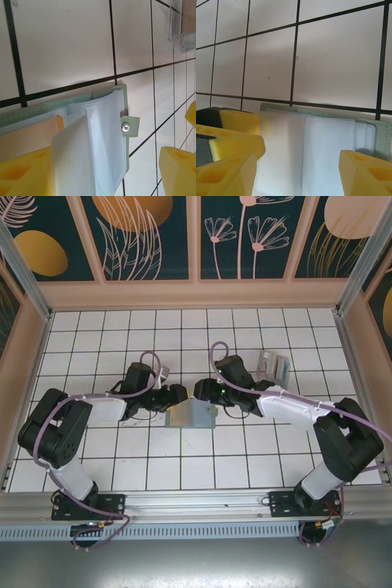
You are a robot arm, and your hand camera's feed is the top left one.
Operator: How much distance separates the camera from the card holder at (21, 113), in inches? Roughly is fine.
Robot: 4 inches
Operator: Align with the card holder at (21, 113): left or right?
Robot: Left
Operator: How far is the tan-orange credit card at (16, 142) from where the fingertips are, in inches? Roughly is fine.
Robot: 2 inches
